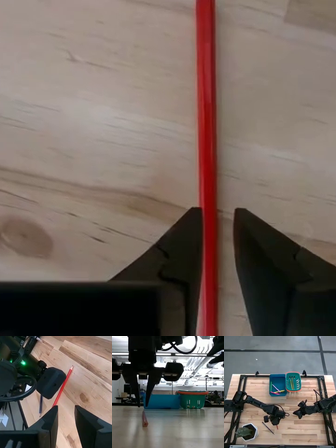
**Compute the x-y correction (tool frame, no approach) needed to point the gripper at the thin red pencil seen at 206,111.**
0.6cm left, 3.6cm up

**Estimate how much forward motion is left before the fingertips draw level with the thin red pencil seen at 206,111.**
2.8cm

